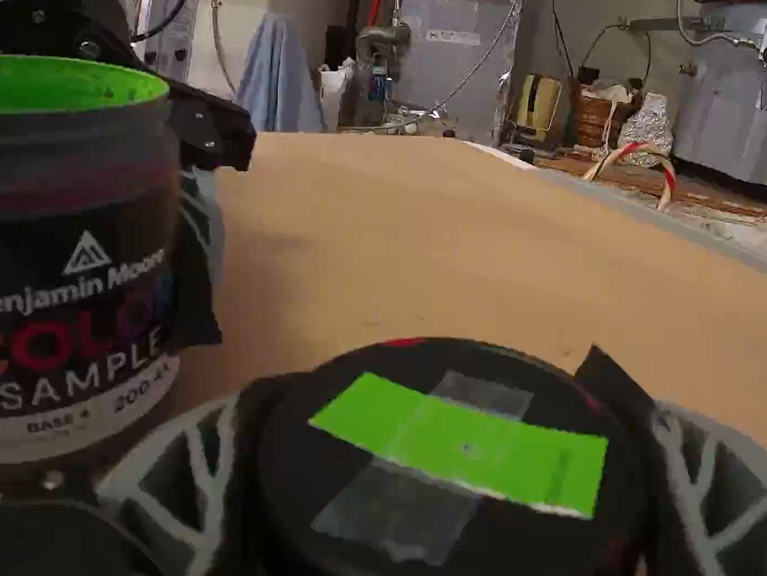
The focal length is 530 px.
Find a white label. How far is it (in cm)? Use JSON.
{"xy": [432, 37], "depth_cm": 149.2}
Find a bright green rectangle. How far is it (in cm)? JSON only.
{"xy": [500, 457], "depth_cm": 8.9}
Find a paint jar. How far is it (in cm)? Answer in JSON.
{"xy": [7, 188], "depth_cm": 8.2}
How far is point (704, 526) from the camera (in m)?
0.079
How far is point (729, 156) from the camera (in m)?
1.385
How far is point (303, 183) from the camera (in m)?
0.318
